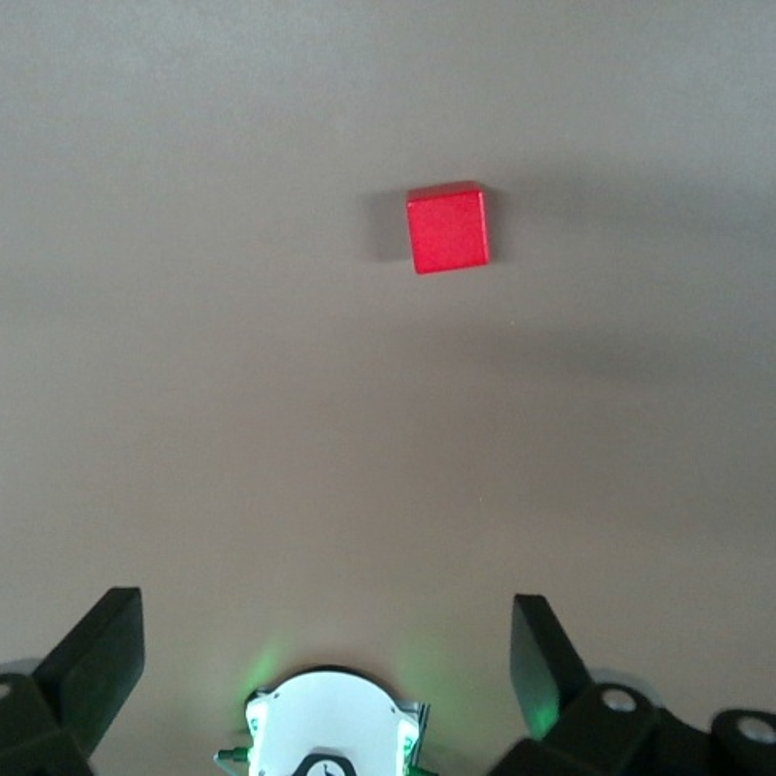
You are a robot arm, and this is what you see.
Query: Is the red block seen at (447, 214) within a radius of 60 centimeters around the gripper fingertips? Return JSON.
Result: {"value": true}
